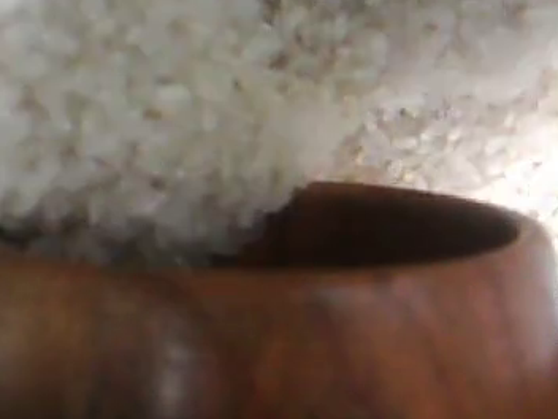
The real-world distance between the wooden cup at (254, 348) and the surface at (446, 32) is approximately 5.4 cm.
The distance from the camera to the wooden cup at (254, 348) is 6.8 cm.
Seen from the camera, the surface at (38, 305) lies at a depth of 7.2 cm.
From the camera's viewpoint, the farther of the surface at (91, 286) and the surface at (541, 88) is the surface at (541, 88).
Along the camera's viewing axis, the surface at (35, 149) is 8.3 cm out.
The surface at (452, 134) appears at a camera distance of 12.0 cm.
